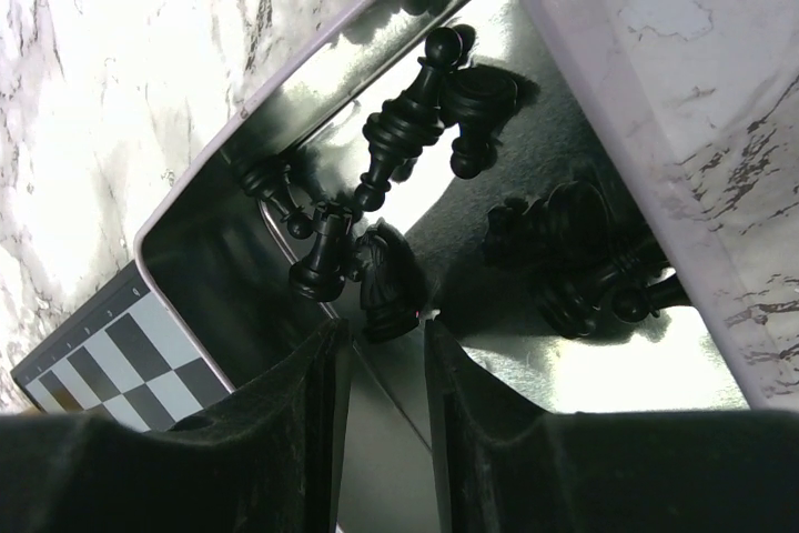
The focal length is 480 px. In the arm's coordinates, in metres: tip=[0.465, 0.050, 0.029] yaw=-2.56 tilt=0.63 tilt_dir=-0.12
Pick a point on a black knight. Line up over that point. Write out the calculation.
Black knight: pixel (385, 278)
Where the gripper would land: (386, 330)
Offset right in the image ~ 0.000 m
Offset up in the image ~ 0.018 m
Image right, in the arm's axes = (cos(yaw), sin(yaw)) = (cos(-2.56), sin(-2.56)) = (-0.836, -0.549)
Image up, in the arm's axes = (-sin(yaw), cos(yaw)) = (0.549, -0.836)
Move = offset right * image right + offset up * image up = 0.000 * (-0.836, -0.549) + 0.018 * (0.549, -0.836) = (0.010, -0.015) m
New position = tip + move = (0.465, 0.050) + (0.010, -0.015) = (0.475, 0.035) m
Distance to move = sqrt(0.010**2 + (-0.015)**2) = 0.018 m
Lined up before moving (within 0.02 m)? 0.018 < 0.02, so yes
